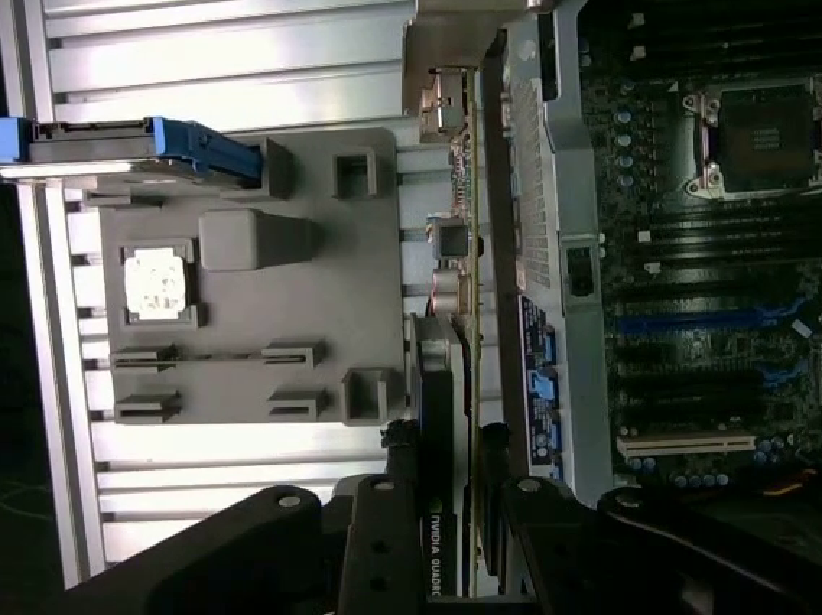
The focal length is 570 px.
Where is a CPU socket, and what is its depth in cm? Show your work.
Pixel: (764, 134)
Endpoints: (757, 83), (765, 197)
Span in the image = sqrt((765 - 757)^2 + (197 - 83)^2) = 114 px
Physical span: about 7.4 cm
Distance = focal length * physical span / span in the image = 570 * 7.4 / 114 = 37.0 cm
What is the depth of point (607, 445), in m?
0.24
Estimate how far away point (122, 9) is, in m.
0.41
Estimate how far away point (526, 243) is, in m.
0.33
